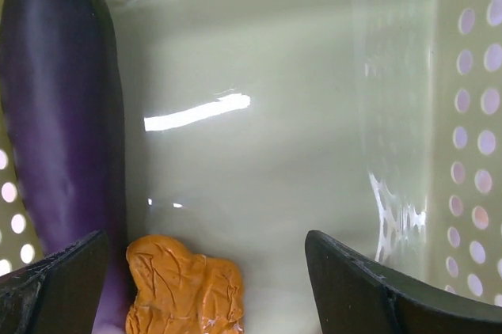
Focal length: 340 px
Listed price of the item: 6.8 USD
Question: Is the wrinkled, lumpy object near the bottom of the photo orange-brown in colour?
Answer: Yes, it is.

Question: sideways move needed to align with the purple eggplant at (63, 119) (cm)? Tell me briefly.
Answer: Close to 5.4 centimeters left.

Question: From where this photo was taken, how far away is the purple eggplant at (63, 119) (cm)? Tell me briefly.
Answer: It's 13.0 centimeters away.

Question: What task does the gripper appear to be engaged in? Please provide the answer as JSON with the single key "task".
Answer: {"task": "picking up or placing items in a plastic container"}

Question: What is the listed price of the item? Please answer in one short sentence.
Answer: The listed price of the item is 6.8 USD.

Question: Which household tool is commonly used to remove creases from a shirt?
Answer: A clothes iron.

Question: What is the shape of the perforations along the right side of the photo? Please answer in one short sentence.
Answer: The perforations are round or oval.

